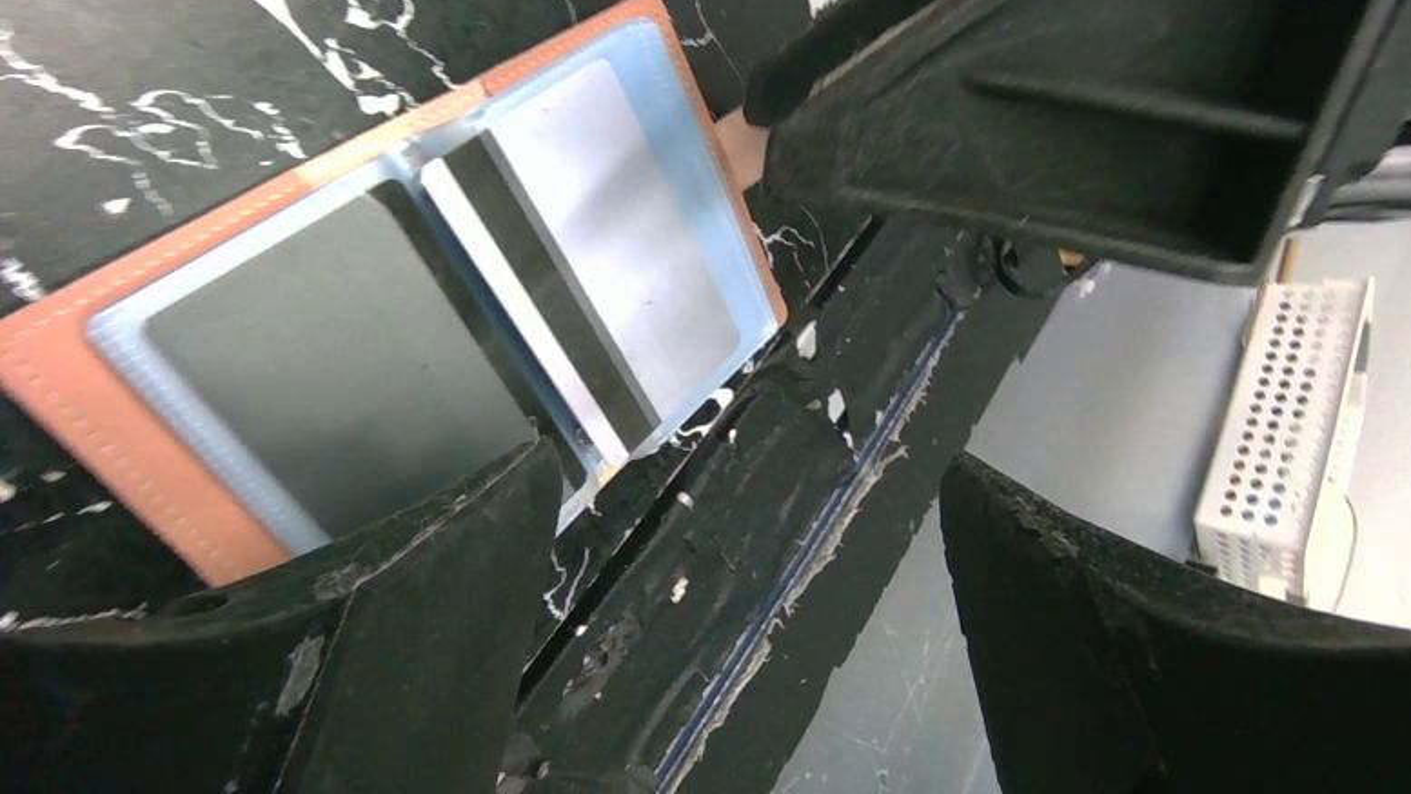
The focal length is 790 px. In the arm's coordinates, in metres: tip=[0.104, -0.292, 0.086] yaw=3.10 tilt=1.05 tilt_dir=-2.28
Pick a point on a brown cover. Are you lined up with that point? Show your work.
Brown cover: pixel (60, 380)
Where the gripper would land, going straight down: (566, 417)
Error right in the image ≈ -0.090 m
Error up in the image ≈ 0.017 m
Image right, in the arm's axes = (cos(yaw), sin(yaw)) = (cos(3.10), sin(3.10)) = (-0.999, 0.042)
Image up, in the arm's axes = (-sin(yaw), cos(yaw)) = (-0.042, -0.999)
Move = error right × image right + error up × image up = -0.090 × (-0.999, 0.042) + 0.017 × (-0.042, -0.999) = (0.089, -0.021) m
Target = tip + move = (0.104, -0.292) + (0.089, -0.021) = (0.193, -0.313) m
Length of the move = √(0.089² + (-0.021)²) = 0.091 m
Lined up (within 0.02 m)? 0.091 ≥ 0.02, so no
